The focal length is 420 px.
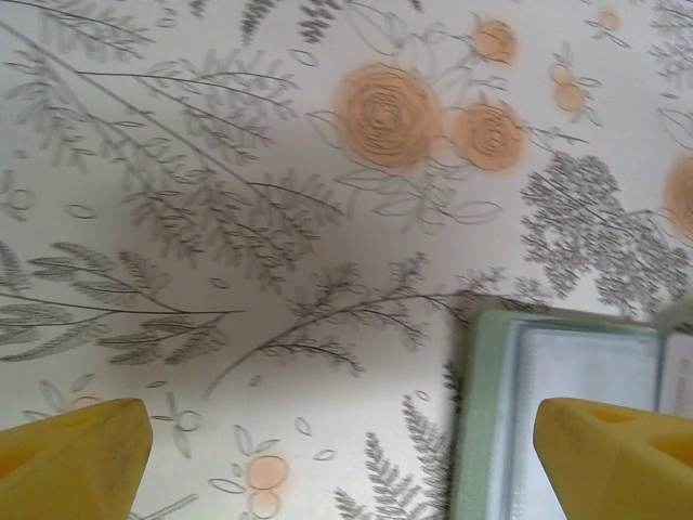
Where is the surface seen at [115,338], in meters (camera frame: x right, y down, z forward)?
(-0.073, 0.024, 0.129)

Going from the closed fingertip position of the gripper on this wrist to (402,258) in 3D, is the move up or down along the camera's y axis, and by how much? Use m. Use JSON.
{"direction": "up", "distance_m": 0.035}

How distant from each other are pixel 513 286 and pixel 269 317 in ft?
0.303

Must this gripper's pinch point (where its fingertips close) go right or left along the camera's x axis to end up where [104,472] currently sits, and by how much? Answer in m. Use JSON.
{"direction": "left", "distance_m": 0.045}

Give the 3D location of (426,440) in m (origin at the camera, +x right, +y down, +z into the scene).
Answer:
(0.027, 0.064, 0.149)

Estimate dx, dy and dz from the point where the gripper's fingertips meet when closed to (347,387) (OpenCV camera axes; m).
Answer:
(-0.003, 0.009, 0.050)

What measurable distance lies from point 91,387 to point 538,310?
157 mm

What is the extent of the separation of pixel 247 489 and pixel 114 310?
0.232 ft

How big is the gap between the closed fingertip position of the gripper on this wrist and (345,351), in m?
0.051

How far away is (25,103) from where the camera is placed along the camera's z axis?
12.9 centimetres

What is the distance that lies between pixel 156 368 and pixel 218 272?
0.116 ft

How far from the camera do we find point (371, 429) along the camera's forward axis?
14.5 cm

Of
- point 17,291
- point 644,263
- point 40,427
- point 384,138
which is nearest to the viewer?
point 40,427

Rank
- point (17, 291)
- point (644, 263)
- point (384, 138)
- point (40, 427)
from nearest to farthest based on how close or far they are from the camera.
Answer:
1. point (40, 427)
2. point (17, 291)
3. point (384, 138)
4. point (644, 263)

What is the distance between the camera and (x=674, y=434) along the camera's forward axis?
0.075 m

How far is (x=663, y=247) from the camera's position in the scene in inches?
7.01

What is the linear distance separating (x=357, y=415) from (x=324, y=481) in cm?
2.4

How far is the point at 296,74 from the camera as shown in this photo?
148mm

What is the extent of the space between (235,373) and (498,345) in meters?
0.090

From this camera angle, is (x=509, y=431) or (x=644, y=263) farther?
(x=644, y=263)

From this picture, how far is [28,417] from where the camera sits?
0.403ft

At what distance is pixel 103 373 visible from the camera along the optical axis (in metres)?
0.128

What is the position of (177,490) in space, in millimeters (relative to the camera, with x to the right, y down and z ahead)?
(-54, 71, 130)

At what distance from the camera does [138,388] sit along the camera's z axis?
13.0cm

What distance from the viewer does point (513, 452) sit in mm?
144

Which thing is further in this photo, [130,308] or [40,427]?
[130,308]
